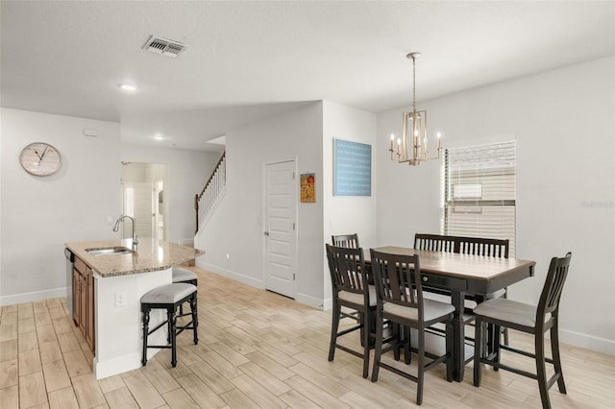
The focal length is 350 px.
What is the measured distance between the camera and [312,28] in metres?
2.63

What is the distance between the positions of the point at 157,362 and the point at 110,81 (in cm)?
293

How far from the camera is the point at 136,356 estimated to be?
2926mm

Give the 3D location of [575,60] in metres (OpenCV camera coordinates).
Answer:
(2.55, -1.37, 3.29)

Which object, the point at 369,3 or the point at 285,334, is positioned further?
the point at 285,334

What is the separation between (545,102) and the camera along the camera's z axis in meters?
3.59

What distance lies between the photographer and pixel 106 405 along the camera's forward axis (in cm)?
240

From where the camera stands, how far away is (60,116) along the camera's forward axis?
519 cm

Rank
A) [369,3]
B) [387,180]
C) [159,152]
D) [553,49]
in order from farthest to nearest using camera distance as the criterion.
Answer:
[159,152], [387,180], [553,49], [369,3]

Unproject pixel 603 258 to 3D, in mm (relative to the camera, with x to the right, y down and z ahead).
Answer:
(2794, 512, 3254)

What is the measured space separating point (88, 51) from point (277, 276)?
3.65 meters

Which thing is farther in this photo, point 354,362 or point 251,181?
point 251,181

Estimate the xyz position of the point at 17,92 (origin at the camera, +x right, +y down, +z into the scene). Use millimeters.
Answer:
(-3442, -1330, 4102)

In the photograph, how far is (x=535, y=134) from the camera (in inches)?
144

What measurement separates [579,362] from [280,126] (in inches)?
173

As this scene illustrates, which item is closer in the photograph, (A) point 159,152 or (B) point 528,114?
(B) point 528,114

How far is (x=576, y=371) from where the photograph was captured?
114 inches

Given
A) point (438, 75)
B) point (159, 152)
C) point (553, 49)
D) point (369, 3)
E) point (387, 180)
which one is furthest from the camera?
point (159, 152)

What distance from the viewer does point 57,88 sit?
3967 mm

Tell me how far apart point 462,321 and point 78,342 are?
11.9 ft

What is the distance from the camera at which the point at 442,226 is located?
4.45 metres

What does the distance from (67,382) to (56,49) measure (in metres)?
2.76

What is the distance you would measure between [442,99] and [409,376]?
11.2 ft
